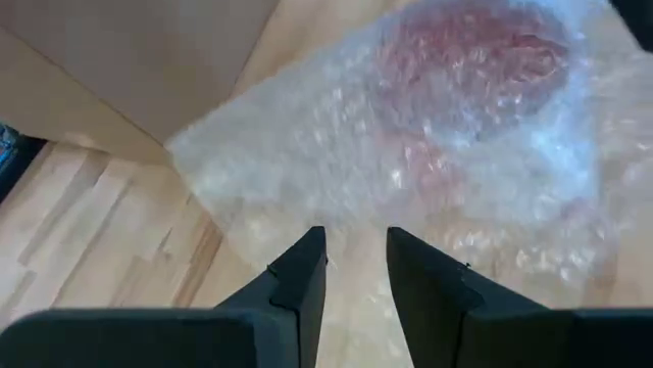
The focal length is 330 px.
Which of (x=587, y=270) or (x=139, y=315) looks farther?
(x=587, y=270)

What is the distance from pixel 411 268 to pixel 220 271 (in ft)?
0.715

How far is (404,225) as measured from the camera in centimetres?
23.3

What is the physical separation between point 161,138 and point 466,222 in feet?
0.830

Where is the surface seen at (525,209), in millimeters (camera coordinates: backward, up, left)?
(-212, -14, -127)

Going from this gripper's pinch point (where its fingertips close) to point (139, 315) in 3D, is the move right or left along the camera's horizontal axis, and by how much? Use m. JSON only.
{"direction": "left", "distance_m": 0.030}

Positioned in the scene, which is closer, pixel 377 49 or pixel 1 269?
pixel 377 49

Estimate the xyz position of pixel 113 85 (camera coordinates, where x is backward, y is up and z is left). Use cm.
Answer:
(-23.7, 7.4, 15.6)

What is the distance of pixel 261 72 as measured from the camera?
348 mm

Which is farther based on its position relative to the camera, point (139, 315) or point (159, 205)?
point (159, 205)

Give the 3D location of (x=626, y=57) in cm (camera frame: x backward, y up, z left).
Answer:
(-23.1, 9.2, -21.0)

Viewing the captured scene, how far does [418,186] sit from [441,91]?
8.6 cm

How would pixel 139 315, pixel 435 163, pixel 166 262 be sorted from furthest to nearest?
pixel 166 262, pixel 435 163, pixel 139 315

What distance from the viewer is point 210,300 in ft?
0.846

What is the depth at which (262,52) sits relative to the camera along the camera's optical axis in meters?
0.361

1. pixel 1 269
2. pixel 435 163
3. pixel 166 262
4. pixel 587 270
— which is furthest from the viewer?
pixel 1 269

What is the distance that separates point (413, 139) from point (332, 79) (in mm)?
105

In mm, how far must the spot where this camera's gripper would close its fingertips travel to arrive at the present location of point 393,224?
131

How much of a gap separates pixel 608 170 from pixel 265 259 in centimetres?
24.0

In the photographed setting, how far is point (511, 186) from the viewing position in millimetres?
221

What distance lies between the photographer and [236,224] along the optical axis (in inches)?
11.00

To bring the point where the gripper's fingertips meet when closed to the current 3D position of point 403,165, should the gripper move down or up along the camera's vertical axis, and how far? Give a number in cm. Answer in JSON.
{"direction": "up", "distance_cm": 3.6}

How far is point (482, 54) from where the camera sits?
0.884ft

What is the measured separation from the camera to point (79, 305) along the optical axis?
0.300 metres

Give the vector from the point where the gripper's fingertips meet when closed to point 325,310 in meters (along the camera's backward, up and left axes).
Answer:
(-0.117, -0.065, 0.012)

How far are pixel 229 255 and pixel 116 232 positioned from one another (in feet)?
0.452

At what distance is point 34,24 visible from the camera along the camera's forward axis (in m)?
0.188
